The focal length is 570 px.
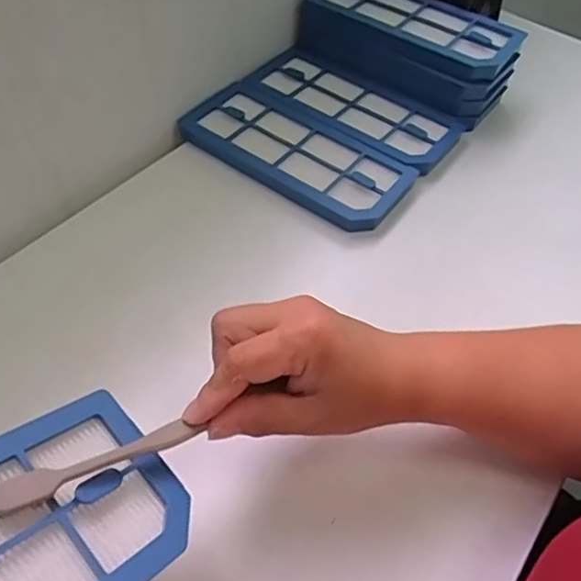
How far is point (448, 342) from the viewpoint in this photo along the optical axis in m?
0.321

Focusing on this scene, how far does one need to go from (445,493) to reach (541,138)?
1.758 ft

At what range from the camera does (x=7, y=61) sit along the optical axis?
1.185 feet

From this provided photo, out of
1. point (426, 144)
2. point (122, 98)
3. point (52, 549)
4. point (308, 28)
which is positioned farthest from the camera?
point (308, 28)

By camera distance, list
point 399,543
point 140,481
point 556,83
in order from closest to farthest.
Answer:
point 140,481
point 399,543
point 556,83

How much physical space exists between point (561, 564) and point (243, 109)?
0.439 meters

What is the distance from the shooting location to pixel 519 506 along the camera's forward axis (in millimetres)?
347

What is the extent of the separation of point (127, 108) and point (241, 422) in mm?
294

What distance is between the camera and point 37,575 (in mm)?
229

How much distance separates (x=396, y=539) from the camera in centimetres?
33.9

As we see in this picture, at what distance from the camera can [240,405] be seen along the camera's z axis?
0.278 meters

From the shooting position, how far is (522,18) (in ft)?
2.314

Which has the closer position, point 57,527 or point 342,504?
point 57,527

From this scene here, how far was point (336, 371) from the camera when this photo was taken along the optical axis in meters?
0.273

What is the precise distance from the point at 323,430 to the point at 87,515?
112mm

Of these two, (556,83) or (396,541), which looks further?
(556,83)

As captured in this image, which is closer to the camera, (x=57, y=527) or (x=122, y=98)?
(x=57, y=527)

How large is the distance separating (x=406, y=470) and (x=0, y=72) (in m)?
0.359

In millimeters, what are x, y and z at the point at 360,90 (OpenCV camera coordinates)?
(72, -206, 571)

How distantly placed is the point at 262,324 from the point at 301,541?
0.135 meters

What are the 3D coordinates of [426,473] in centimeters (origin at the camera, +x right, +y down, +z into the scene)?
(8.4, 11.1, 35.8)

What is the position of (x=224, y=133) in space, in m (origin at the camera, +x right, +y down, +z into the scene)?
(-0.063, -0.150, 0.536)

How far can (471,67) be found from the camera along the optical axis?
0.505 meters
